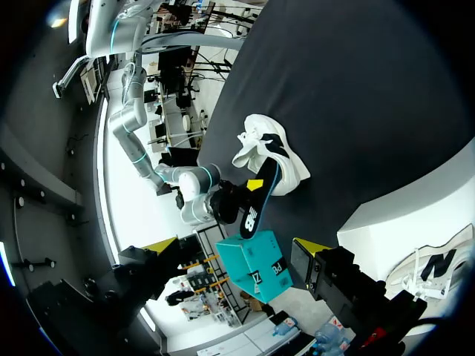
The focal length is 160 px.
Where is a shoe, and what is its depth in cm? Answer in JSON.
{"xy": [263, 140], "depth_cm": 41.8}
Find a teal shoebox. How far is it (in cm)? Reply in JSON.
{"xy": [254, 262], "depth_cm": 53.4}
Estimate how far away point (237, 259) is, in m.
0.894
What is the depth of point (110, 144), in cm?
297.0
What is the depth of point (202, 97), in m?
2.825
